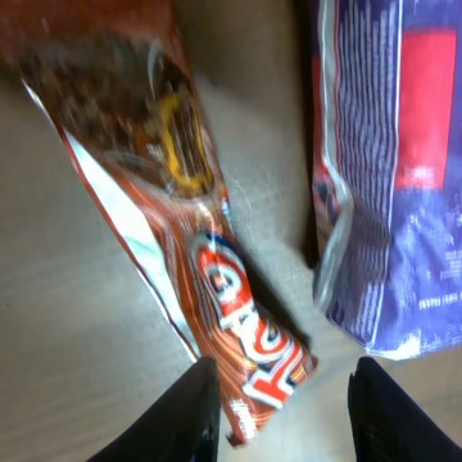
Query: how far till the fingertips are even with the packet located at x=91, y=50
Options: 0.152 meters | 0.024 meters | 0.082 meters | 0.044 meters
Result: 0.044 meters
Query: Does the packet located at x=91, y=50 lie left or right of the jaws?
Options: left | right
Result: left
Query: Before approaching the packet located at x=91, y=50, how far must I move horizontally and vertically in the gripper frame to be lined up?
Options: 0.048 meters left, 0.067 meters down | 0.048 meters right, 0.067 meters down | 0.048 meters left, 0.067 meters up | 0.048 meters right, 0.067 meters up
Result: 0.048 meters left, 0.067 meters up
